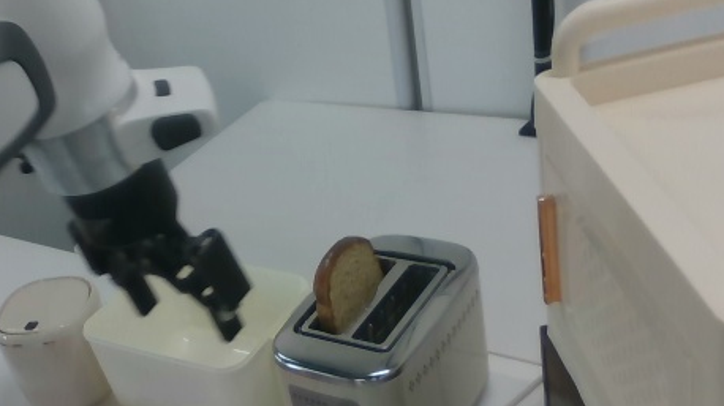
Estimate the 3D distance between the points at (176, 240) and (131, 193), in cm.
5.7
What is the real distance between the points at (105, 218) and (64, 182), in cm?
4.0
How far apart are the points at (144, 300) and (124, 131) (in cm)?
21.0
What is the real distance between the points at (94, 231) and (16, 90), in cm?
14.6
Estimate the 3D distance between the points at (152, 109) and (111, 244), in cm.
10.6
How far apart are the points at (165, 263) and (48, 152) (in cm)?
12.9
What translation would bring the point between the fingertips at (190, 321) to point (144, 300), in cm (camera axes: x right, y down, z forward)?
-3.8, -1.6, 1.9
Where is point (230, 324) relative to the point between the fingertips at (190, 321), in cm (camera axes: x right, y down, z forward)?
3.2, 0.0, -5.1
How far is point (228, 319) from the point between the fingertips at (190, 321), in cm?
6.2
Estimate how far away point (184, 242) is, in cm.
67.6
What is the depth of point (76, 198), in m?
0.653
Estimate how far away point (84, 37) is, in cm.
57.4
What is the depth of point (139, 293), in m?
0.781
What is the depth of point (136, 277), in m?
0.774
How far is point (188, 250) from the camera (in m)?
0.676
